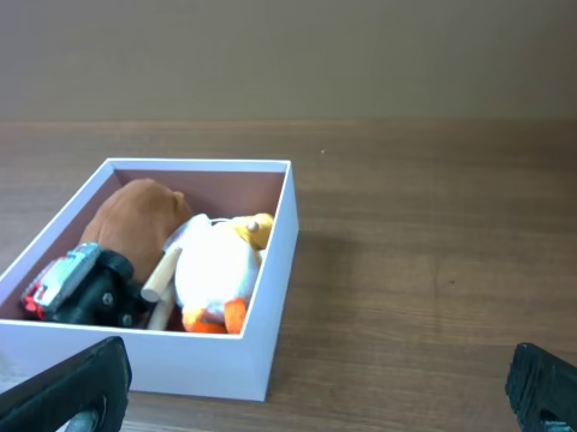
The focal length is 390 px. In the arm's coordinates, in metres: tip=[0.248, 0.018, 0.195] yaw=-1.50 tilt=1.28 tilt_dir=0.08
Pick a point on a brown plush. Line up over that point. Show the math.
Brown plush: pixel (143, 211)
Where the gripper would land: below the picture
Error right in the picture ≈ -0.164 m
Error up in the picture ≈ 0.208 m
Picture right, in the arm's axes = (cos(yaw), sin(yaw)) = (cos(-1.50), sin(-1.50)) = (0.071, -0.997)
Picture up, in the arm's axes = (-sin(yaw), cos(yaw)) = (0.997, 0.071)
Move = error right · picture right + error up · picture up = -0.164 · (0.071, -0.997) + 0.208 · (0.997, 0.071) = (0.196, 0.178) m
Target = tip + move = (0.248, 0.018) + (0.196, 0.178) = (0.444, 0.196) m
Length of the move = √(0.196² + 0.178²) = 0.265 m
Already lined up (within 0.02 m)? 0.265 ≥ 0.02, so no
